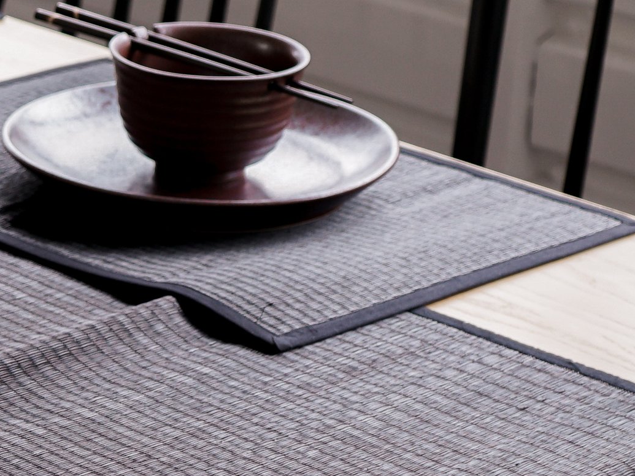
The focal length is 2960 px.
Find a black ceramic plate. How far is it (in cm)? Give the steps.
Pixel: (239, 199)
Endpoints: (3, 143), (390, 169)
Size in the image = √((390 − 3)² + (169 − 143)²) = 388 px
True size ≈ 23.3 cm
Depth = focal length × true size / size in the image = 2960 × 23.3 / 388 = 177.8 cm
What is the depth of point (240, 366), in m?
1.558
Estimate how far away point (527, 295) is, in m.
1.653
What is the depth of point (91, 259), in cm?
167.1
